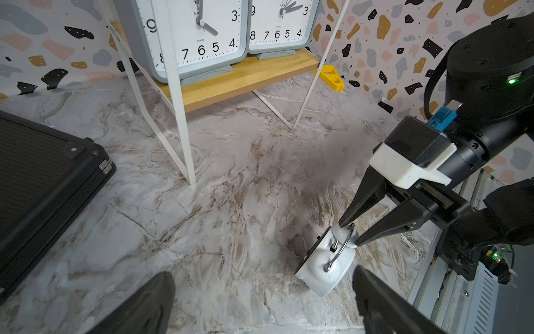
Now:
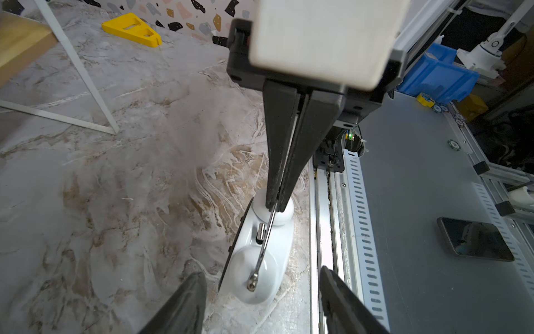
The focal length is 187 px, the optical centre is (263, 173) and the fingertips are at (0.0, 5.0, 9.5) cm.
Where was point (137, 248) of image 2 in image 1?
[273, 201]
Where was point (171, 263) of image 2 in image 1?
[287, 227]
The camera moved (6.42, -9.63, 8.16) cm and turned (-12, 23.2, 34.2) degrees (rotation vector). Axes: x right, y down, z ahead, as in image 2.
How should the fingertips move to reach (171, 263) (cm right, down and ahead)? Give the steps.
In image 1: (287, 227)
Lens distortion: small
Corrected for the turn = (287, 227) rotated by (12, -23.2, -34.2) degrees = (229, 188)
Parallax in y = 188 − 263 = -75 px
Pixels from centre = 188 − 173 = 15 px
Depth = (focal length × move down − pixels from centre × move ahead) ÷ parallax = (187 × (-9.63) − 15 × 8.16) ÷ (-75) = (-1800.81 − 122.4) ÷ (-75) = -1923.21 ÷ (-75) = 25.6 cm
Right of the camera ≈ -12.7 cm
Down from the camera ≈ 11.5 cm
Offset = (right, down, depth) − fingertips = (-12.7, 11.5, 25.6) − (0.0, 5.0, 9.5) = (-12.7, 6.5, 16.1) cm
Between the fingers? no
